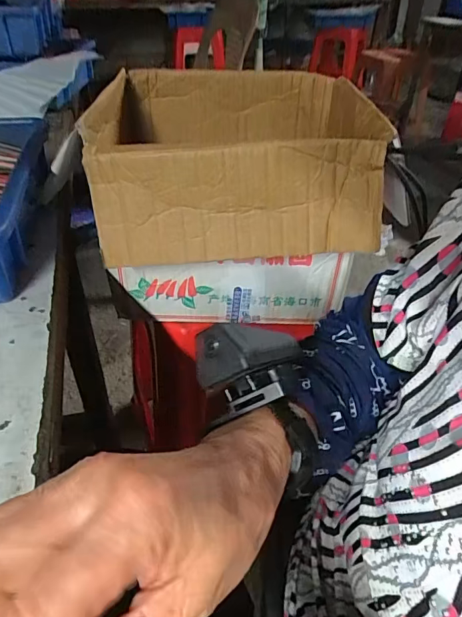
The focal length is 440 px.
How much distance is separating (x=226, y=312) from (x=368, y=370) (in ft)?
0.855

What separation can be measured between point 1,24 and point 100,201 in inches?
19.92

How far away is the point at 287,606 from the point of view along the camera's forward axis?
286mm

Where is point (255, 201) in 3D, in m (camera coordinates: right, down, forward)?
(0.023, -0.103, 0.421)

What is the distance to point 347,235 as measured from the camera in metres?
0.428

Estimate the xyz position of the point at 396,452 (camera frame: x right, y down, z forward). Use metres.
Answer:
(0.085, 0.074, 0.224)

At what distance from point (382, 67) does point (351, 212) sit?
8.260 ft

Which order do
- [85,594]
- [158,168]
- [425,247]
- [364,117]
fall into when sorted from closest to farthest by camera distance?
[85,594] < [425,247] < [158,168] < [364,117]

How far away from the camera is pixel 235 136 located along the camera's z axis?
0.674 metres

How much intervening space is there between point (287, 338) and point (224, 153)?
213 mm

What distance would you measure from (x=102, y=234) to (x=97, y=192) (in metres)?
0.040

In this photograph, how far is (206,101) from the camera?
612 millimetres

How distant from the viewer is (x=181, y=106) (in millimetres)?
614

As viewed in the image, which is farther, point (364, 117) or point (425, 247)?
point (364, 117)

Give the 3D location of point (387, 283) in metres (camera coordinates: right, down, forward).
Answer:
(0.110, -0.018, 0.306)

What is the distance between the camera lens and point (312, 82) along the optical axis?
0.601 metres

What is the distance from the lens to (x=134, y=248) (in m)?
0.437

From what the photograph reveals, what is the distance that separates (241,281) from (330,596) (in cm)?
33.4

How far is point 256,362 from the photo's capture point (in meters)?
0.225

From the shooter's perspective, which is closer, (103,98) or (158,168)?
(158,168)

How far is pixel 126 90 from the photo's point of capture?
1.866 ft

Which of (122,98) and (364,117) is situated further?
(122,98)

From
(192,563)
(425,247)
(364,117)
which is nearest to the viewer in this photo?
(192,563)
